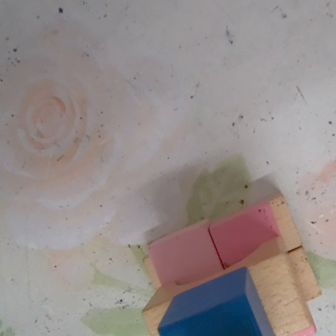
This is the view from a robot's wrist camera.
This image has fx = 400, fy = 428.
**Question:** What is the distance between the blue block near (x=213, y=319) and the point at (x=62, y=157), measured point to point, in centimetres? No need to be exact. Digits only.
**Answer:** 13

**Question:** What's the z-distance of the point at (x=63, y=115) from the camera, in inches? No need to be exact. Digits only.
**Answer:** 9

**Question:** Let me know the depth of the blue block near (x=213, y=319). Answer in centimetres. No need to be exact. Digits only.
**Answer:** 11

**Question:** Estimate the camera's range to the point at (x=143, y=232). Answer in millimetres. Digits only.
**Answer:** 212

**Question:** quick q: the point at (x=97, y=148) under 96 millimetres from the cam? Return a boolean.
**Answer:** False

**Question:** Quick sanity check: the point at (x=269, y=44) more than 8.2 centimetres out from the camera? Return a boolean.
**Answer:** True

